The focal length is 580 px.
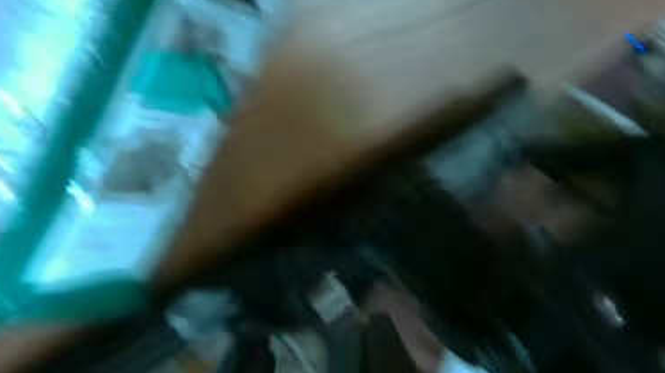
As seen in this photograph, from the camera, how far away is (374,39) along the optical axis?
0.310 m

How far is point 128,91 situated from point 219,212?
117 millimetres

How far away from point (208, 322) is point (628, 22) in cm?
46.6

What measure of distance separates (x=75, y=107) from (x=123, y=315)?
15.2 cm

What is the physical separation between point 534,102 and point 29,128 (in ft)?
1.369

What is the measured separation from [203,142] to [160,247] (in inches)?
2.90

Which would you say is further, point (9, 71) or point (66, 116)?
point (66, 116)

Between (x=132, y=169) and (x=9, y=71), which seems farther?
(x=132, y=169)

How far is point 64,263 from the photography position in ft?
0.882

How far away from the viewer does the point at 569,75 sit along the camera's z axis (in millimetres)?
531

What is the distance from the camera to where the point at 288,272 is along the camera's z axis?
36.7 cm

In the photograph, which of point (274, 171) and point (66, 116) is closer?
point (66, 116)

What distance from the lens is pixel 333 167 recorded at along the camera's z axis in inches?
14.62

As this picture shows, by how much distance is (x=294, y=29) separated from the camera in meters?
0.267

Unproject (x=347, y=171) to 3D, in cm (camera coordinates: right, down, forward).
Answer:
(1.0, -1.1, 38.6)

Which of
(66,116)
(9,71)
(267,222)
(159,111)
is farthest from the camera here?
(267,222)

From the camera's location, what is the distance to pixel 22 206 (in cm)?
23.0

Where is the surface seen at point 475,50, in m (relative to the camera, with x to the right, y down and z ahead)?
(0.097, -0.093, 0.387)

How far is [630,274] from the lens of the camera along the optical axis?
154 mm

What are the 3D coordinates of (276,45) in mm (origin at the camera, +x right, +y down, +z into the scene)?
(-26, -67, 267)

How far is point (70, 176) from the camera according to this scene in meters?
0.235

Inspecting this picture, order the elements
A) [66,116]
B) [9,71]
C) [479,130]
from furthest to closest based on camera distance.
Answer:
1. [479,130]
2. [66,116]
3. [9,71]

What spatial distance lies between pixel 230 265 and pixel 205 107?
5.18 inches
